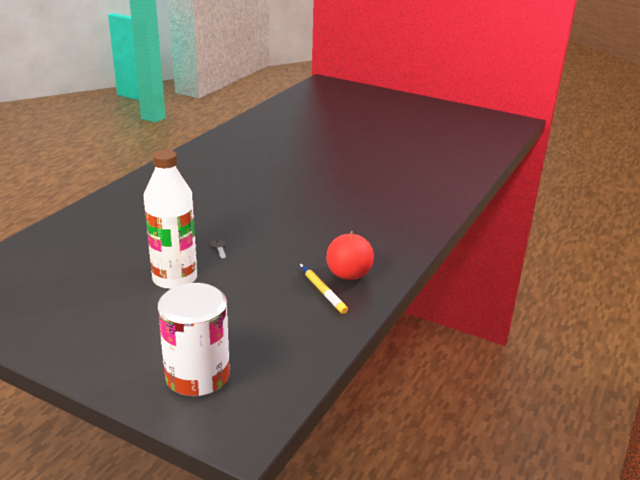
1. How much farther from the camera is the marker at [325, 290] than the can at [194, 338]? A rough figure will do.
218 mm
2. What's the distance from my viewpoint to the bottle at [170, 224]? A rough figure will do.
956 mm
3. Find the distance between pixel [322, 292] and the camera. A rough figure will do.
1000 mm
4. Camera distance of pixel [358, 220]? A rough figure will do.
1190 mm
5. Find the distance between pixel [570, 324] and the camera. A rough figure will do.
2019 mm
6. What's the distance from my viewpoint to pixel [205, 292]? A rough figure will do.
809 mm
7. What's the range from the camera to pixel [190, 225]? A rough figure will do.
979 mm
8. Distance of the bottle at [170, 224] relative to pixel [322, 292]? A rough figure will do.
224 mm
